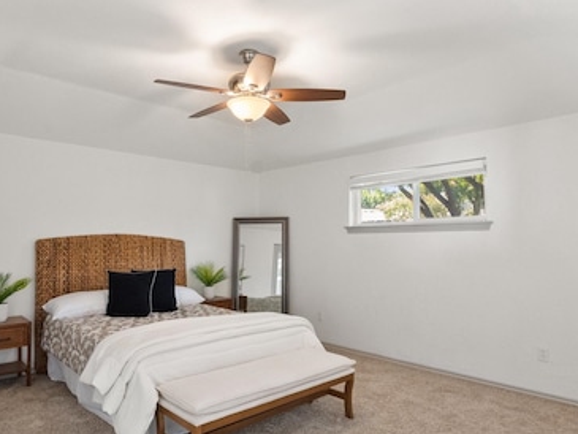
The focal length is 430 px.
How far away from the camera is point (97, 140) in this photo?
4234 mm

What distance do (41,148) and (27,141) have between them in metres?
0.13

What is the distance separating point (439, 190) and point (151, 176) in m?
3.13

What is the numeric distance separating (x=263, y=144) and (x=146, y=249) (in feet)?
5.90

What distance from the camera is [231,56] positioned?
284cm

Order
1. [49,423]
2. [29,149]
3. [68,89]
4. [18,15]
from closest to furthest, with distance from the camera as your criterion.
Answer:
[18,15] → [49,423] → [68,89] → [29,149]

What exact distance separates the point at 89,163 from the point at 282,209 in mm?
2481

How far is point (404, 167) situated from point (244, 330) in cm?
254

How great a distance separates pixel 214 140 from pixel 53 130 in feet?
5.33

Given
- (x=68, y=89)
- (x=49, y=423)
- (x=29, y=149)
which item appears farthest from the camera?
(x=29, y=149)

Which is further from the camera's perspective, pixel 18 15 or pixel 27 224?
pixel 27 224

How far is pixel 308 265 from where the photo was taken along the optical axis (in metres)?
5.45

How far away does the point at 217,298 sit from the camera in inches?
197

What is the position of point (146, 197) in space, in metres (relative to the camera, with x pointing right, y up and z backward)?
(-1.67, 0.21, -4.82)

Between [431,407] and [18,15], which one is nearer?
[18,15]

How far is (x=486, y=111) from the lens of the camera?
3.76 meters

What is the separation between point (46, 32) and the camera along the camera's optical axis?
2463 millimetres

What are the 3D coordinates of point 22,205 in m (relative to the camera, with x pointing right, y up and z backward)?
(-2.57, 0.11, -3.88)

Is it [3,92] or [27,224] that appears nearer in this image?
[3,92]

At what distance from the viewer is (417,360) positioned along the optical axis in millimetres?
4404

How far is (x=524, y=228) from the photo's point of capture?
387cm

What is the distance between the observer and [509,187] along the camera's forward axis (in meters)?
3.98

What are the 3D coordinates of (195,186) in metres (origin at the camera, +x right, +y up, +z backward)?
(-1.20, 0.37, -5.32)
